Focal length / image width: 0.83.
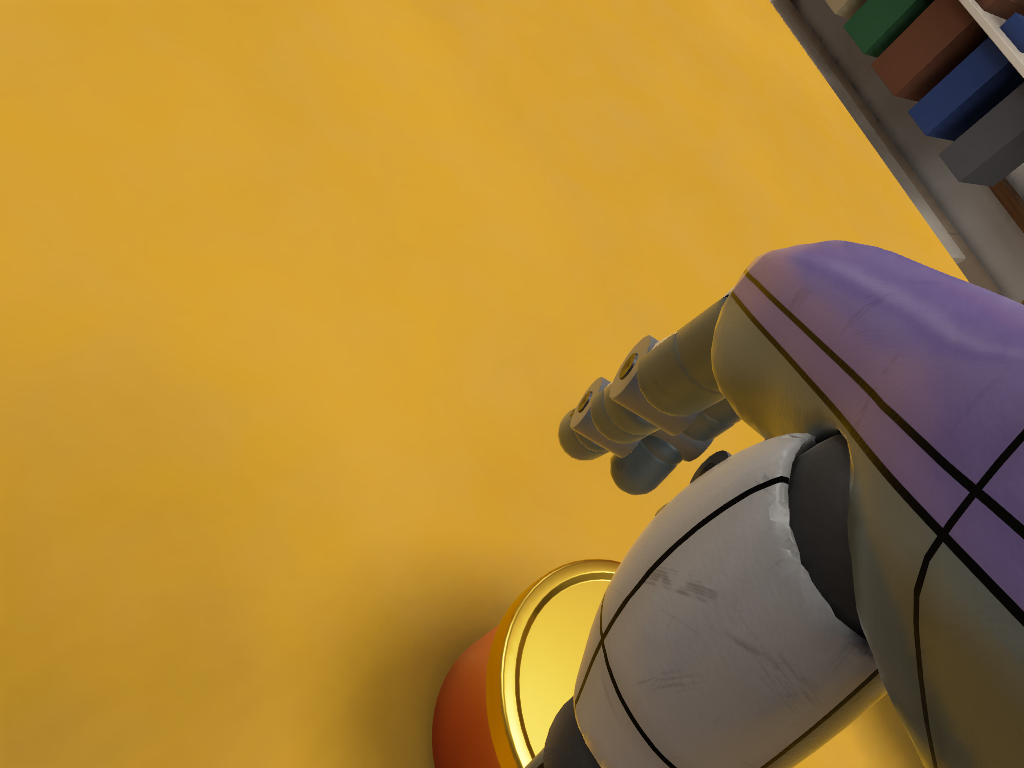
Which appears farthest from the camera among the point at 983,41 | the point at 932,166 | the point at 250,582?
the point at 932,166

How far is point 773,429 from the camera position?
0.367 ft

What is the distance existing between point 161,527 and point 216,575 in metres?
0.023

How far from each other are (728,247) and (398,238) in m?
0.243

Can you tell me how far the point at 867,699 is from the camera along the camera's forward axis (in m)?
0.088

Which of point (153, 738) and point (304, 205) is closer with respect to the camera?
point (153, 738)

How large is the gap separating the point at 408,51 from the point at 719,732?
46.5cm

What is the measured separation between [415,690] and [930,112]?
2.699 meters

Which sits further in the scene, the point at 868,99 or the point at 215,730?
the point at 868,99

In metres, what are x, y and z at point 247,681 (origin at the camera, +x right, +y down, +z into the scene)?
(-0.081, 0.092, 0.263)

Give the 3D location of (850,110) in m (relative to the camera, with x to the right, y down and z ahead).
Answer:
(1.159, -0.936, 2.927)

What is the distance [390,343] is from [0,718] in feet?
0.633

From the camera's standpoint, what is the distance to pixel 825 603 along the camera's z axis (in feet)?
0.272

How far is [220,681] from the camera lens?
0.260m

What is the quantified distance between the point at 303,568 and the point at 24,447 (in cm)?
9.5

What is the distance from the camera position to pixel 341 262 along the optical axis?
376mm

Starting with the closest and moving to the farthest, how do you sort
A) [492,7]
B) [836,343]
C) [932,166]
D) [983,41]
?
[836,343]
[492,7]
[983,41]
[932,166]

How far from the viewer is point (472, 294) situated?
16.01 inches

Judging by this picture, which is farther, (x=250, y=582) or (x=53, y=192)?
(x=53, y=192)

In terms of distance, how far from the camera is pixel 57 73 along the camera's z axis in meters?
0.353

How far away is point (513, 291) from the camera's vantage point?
16.63 inches

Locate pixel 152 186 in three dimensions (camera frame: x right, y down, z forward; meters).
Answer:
(-0.146, -0.080, 0.347)

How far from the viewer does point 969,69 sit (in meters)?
2.407
